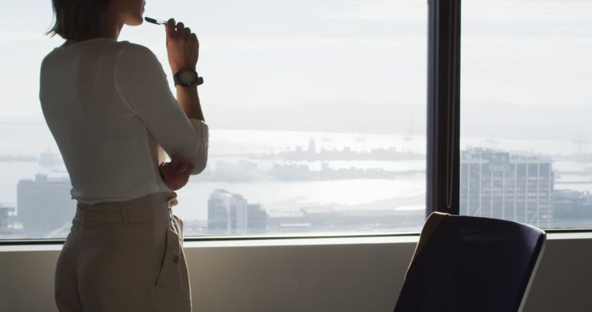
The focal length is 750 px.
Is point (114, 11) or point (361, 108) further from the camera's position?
point (361, 108)

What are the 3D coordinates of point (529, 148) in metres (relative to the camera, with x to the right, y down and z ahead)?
(1.00, -0.03, 3.20)

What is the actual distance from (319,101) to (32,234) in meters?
1.21

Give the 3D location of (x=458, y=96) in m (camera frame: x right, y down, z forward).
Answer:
(0.67, -0.25, 3.09)

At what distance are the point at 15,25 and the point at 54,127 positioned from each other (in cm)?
98

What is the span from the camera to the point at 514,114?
10.4 ft

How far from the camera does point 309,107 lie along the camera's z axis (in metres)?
2.99

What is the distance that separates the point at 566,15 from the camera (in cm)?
324

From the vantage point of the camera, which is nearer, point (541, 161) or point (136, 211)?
point (136, 211)

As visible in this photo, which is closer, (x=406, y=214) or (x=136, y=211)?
(x=136, y=211)

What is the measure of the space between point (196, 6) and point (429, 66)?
99cm

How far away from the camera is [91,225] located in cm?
194

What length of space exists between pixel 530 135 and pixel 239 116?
4.14 ft

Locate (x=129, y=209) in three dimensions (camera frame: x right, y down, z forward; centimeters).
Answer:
(-43, 14, 192)

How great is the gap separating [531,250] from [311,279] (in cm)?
132

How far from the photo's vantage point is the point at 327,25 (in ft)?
9.85

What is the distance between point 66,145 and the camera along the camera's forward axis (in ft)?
6.35

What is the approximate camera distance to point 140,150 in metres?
1.91

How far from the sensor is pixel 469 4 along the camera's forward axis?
10.3ft

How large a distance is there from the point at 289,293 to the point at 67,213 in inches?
35.0

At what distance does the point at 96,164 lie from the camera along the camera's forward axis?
190 cm
